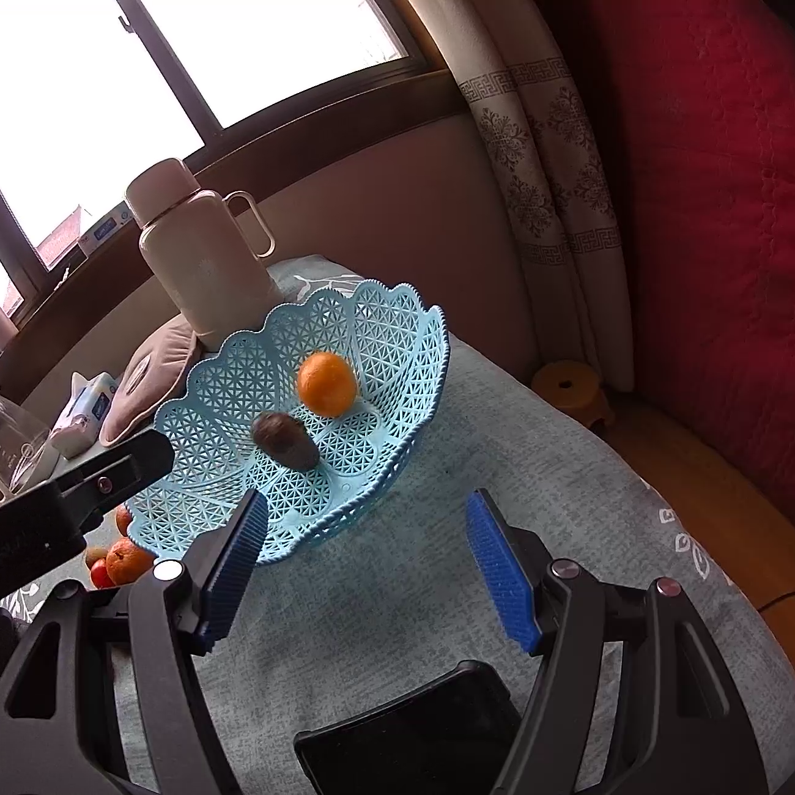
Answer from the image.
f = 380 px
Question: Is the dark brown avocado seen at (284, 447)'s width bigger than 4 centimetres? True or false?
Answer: false

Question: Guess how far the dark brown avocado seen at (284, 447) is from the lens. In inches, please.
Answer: 7.9 inches

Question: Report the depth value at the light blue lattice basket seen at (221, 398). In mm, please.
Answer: 283 millimetres

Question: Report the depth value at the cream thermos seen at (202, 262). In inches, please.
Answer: 15.1 inches

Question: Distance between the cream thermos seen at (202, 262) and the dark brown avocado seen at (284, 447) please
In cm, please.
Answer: 29.7 centimetres

